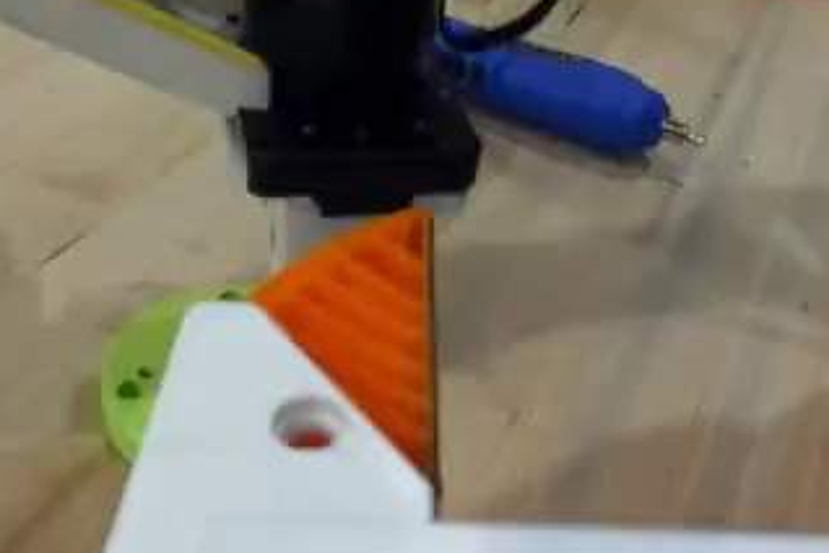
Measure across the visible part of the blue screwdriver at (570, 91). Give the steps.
Physical span ≈ 4.6 cm
Opposite edges: (555, 137), (581, 58)
Span in pixels = sqrt((581 - 555)^2 + (137 - 58)^2) = 83 px
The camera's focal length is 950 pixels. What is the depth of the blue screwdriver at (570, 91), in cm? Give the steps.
Depth = focal length * physical span / span in pixels = 950 * 4.6 / 83 = 52.7 cm
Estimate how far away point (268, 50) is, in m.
0.256
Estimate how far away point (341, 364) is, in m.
0.122
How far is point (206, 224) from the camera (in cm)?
44.3
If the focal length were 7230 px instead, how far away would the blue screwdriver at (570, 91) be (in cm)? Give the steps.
Depth = focal length * physical span / span in pixels = 7230 * 4.6 / 83 = 400.7 cm
